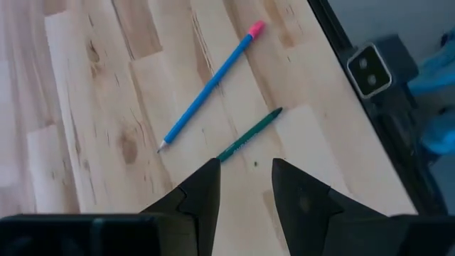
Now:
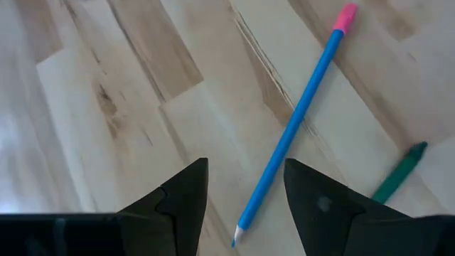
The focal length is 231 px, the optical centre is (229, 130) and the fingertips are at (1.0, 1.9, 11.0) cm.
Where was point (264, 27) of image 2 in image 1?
[208, 24]
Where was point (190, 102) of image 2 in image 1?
[150, 62]
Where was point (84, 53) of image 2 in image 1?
[82, 16]
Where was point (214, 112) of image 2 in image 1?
[164, 72]
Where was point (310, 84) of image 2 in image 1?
[225, 63]
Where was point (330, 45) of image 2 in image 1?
[243, 42]
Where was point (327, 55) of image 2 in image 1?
[239, 48]
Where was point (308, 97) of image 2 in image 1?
[222, 70]
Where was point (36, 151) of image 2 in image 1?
[35, 79]
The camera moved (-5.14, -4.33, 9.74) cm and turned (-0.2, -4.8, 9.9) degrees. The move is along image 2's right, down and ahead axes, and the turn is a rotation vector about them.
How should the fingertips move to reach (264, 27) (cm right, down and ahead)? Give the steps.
Same point in image 1: (208, 24)
Lens distortion: small
With the camera's turn undone = (208, 24) rotated by (0.2, 4.8, -9.9) degrees = (209, 27)
Parallax in x = 209 − 264 = -55 px
Pixels from centre = 209 − 229 = -20 px
Depth = (focal length × move right − pixels from centre × move ahead) ÷ parallax = (231 × (-5.14) − (-20) × 9.74) ÷ (-55) = (-1187.34 − (-194.8)) ÷ (-55) = -992.54 ÷ (-55) = 18.0 cm
Right of the camera = (x − centre x) × depth ÷ focal length = (264 − 229) × 18.0 ÷ 231 = 2.7 cm
Down from the camera = (y − centre y) × depth ÷ focal length = (27 − 130) × 18.0 ÷ 231 = -8.0 cm
From the fingertips = (right, down, depth) − fingertips = (2.7, -8.0, 18.0) − (1.0, 1.9, 11.0) = (1.7, -9.9, 7.0) cm
Between the fingers? no
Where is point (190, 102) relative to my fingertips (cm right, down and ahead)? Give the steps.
Same point in image 1: (150, 62)
Lens distortion: small
With the camera's turn undone = (150, 62) rotated by (0.2, 4.8, -9.9) degrees = (161, 76)
Parallax in x = 161 − 190 = -29 px
Pixels from centre = 161 − 229 = -68 px
Depth = (focal length × move right − pixels from centre × move ahead) ÷ parallax = (231 × (-5.14) − (-68) × 9.74) ÷ (-29) = (-1187.34 − (-662.32)) ÷ (-29) = -525.02 ÷ (-29) = 18.1 cm
Right of the camera = (x − centre x) × depth ÷ focal length = (190 − 229) × 18.1 ÷ 231 = -3.1 cm
Down from the camera = (y − centre y) × depth ÷ focal length = (102 − 130) × 18.1 ÷ 231 = -2.2 cm
From the fingertips = (right, down, depth) − fingertips = (-3.1, -2.2, 18.1) − (1.0, 1.9, 11.0) = (-4.1, -4.1, 7.1) cm
Between the fingers? no
